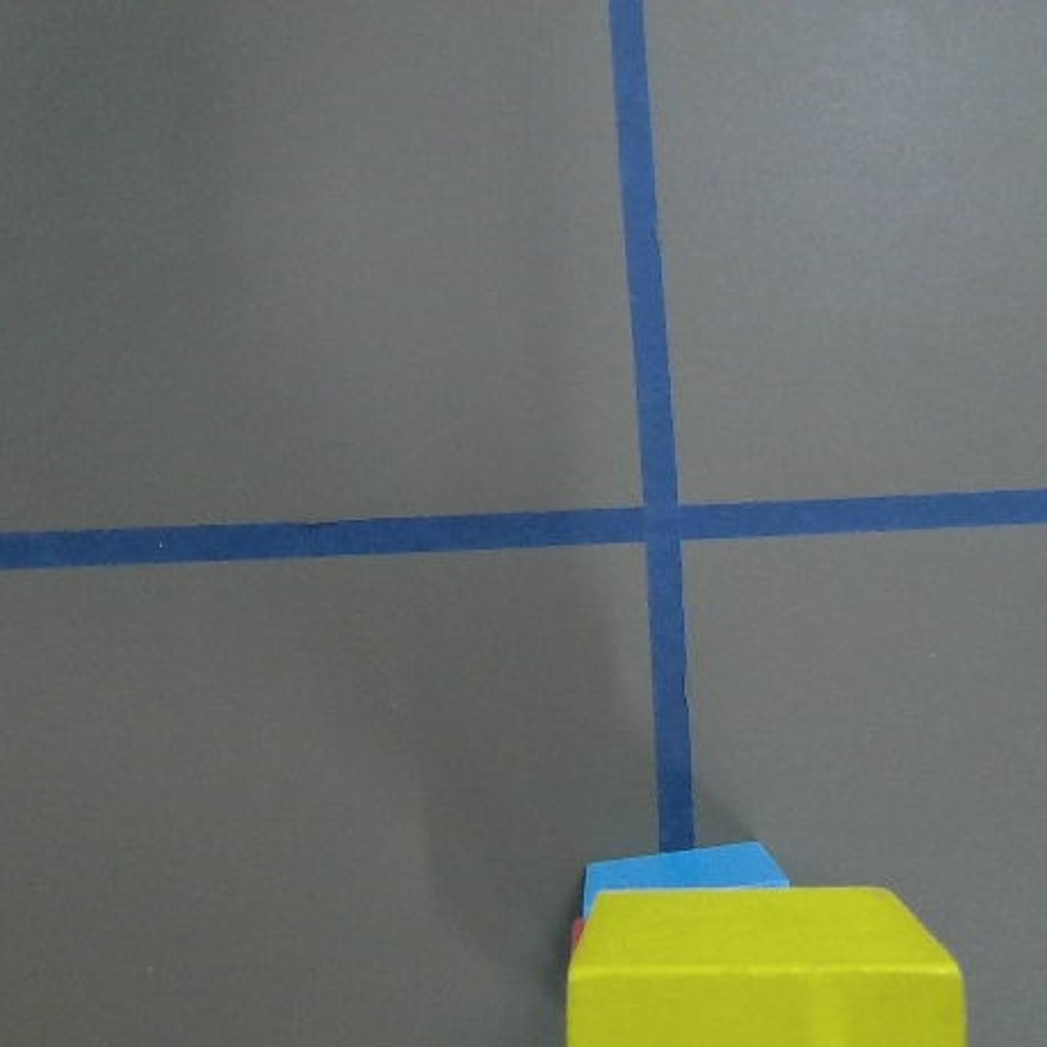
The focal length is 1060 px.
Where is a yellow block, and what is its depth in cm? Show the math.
Location: (799, 991)
Edges: (569, 991), (961, 991)
Size in the image = 961 − 569 = 392 px
Actual size ≈ 5.3 cm
Depth = focal length × actual size ÷ size in the image = 1060 × 5.3 ÷ 392 = 14.3 cm
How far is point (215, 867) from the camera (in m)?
0.284
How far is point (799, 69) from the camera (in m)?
0.311
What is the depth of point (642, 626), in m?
0.296
